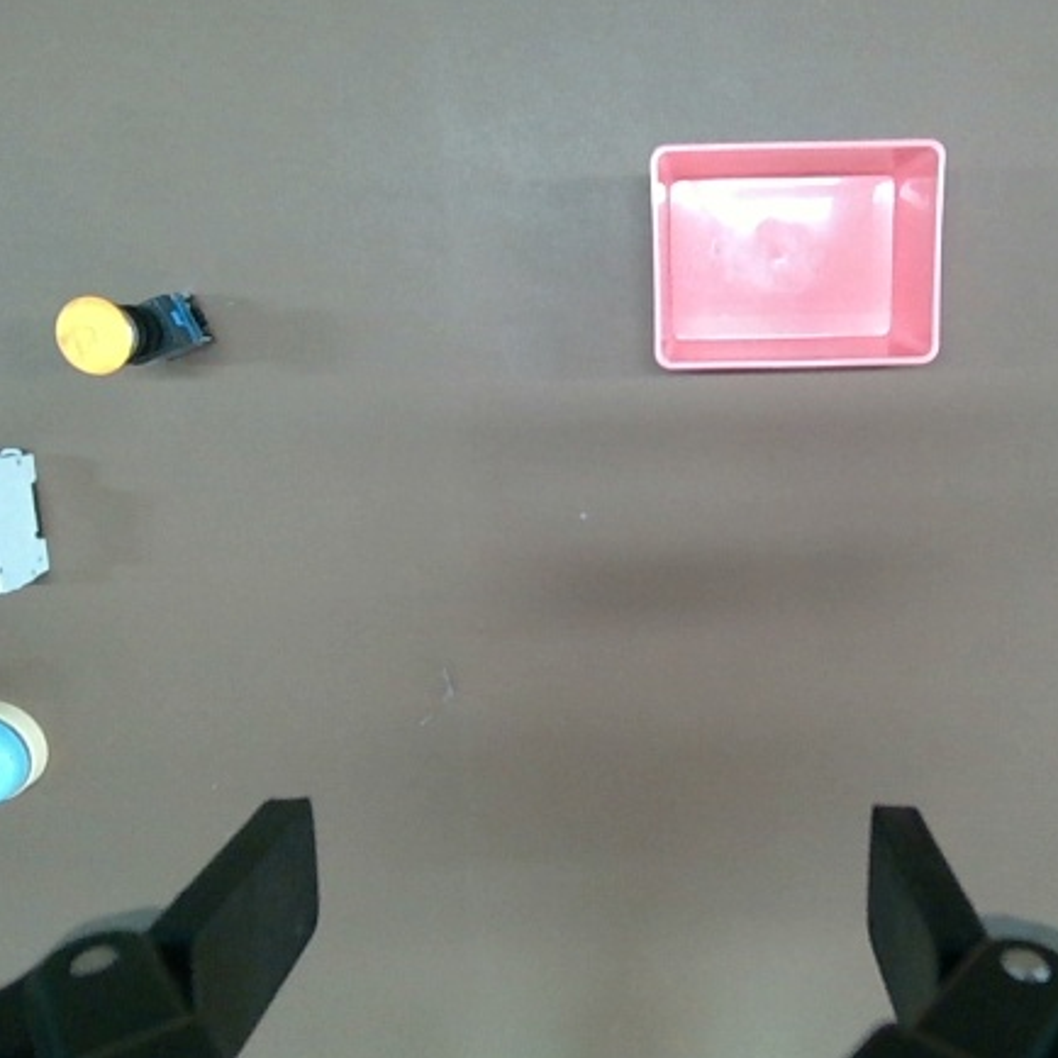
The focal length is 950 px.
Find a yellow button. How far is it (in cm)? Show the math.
Pixel: (98, 337)
Endpoints: (57, 335), (135, 335)
Span in the image = 135 − 57 = 78 px
Physical span ≈ 3.9 cm
Depth = focal length × physical span ÷ span in the image = 950 × 3.9 ÷ 78 = 47.5 cm
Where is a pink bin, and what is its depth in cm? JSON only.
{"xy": [795, 252], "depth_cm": 53.5}
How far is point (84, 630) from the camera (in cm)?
58.5
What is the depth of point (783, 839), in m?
0.616
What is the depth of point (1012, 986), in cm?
10.1
